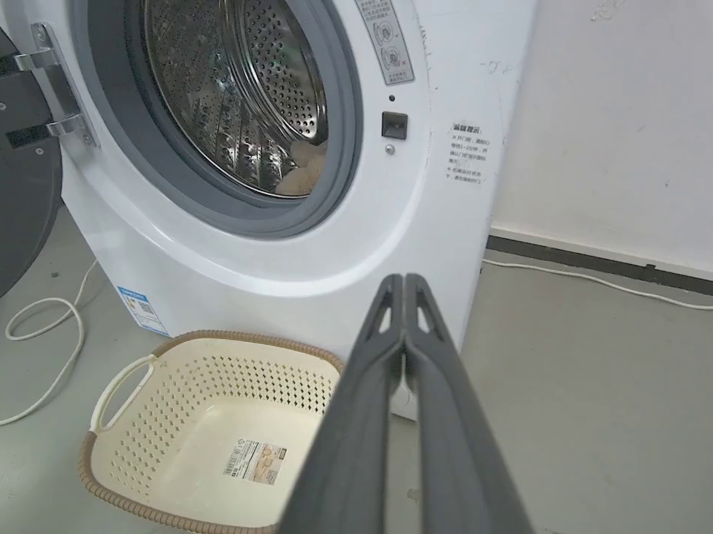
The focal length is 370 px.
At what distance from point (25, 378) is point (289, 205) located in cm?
63.0

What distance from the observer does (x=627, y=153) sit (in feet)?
2.183

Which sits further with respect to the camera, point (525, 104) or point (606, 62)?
point (525, 104)

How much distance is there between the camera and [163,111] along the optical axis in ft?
1.646

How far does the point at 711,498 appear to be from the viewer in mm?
466

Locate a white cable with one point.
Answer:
(627, 289)

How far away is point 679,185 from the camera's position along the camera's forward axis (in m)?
0.657

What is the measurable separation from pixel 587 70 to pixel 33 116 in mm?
829

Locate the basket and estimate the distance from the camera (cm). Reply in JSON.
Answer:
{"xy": [211, 403], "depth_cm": 63.0}

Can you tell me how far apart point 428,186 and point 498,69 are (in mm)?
104

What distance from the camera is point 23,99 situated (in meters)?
0.411

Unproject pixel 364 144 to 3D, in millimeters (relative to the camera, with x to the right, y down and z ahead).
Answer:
(7, -113, 335)

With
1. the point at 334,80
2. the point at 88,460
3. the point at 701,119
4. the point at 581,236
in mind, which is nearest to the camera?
the point at 334,80

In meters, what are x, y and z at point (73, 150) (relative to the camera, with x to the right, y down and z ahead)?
(-0.363, -0.151, 0.491)

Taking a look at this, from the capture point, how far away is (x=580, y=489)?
50.0 cm

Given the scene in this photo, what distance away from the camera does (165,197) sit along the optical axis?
0.501 metres

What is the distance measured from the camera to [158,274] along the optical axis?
0.587 meters

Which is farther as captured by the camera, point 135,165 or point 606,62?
point 606,62

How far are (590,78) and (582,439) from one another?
2.101 ft
